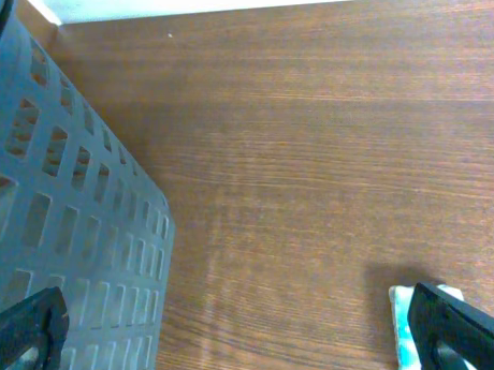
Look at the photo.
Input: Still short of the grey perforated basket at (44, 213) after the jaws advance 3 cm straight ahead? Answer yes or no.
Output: Yes
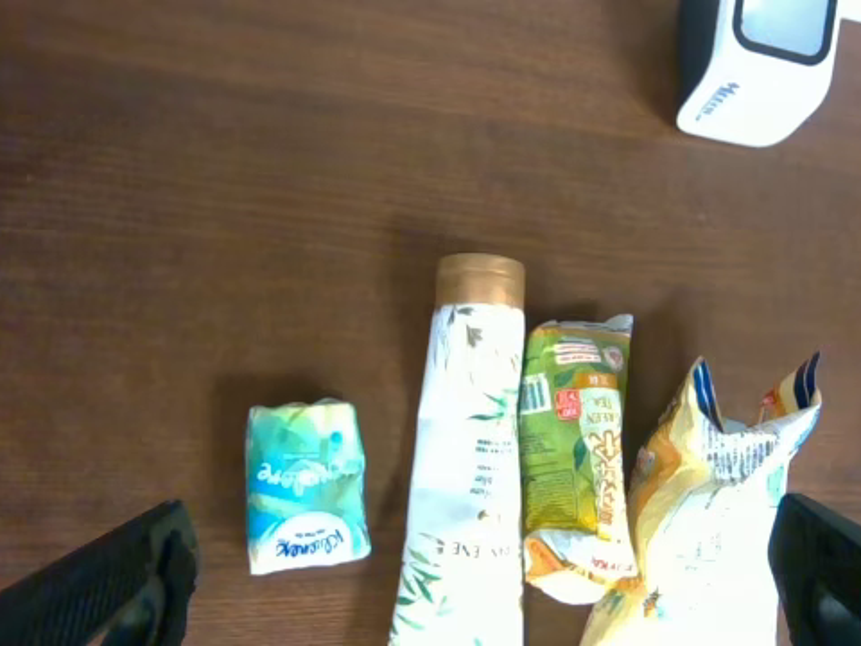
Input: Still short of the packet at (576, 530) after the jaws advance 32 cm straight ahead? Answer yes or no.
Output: No
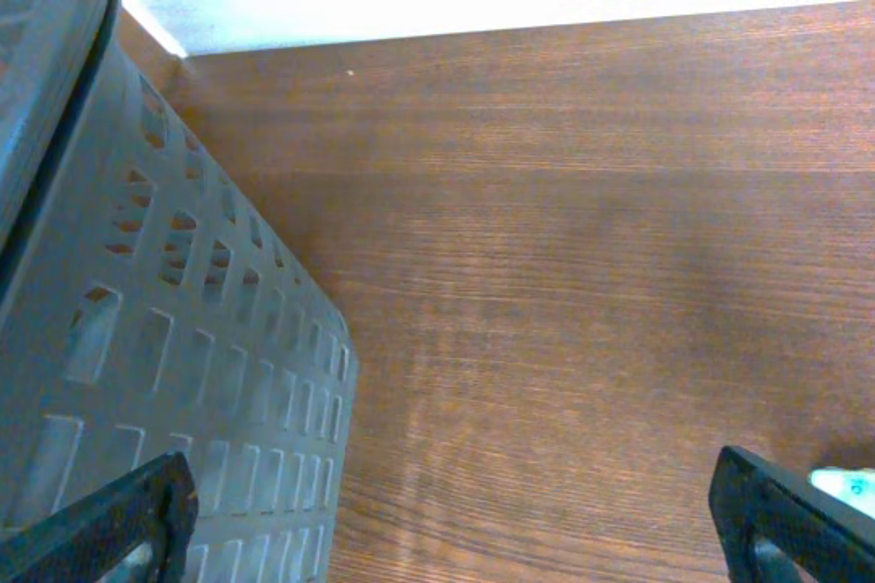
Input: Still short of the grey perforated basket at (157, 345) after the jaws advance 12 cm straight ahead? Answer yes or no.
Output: No
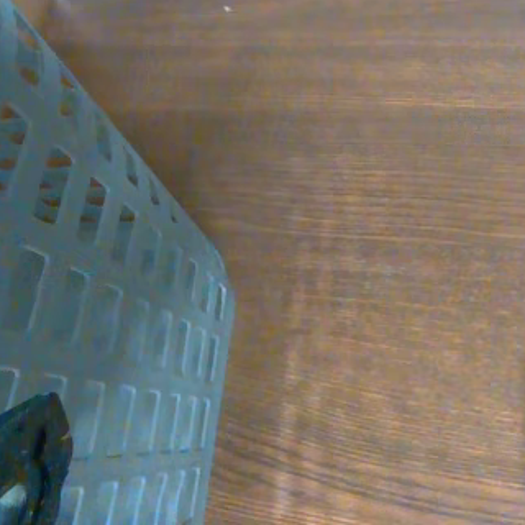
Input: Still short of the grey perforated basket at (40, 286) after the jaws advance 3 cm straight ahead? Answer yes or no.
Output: Yes
